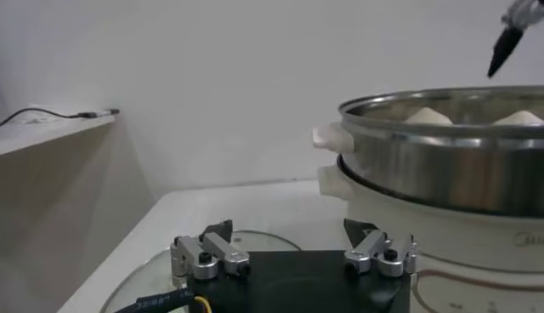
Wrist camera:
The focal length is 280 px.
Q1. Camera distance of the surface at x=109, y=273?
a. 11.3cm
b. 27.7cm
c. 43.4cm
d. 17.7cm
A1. c

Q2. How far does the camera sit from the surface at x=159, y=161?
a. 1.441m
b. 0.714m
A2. b

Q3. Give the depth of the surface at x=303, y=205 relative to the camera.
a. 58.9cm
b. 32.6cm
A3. a

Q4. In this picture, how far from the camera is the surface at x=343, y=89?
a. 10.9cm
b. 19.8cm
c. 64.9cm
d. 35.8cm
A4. c

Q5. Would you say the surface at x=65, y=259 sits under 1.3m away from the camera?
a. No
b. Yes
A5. b

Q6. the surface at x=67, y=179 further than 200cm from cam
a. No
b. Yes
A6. a

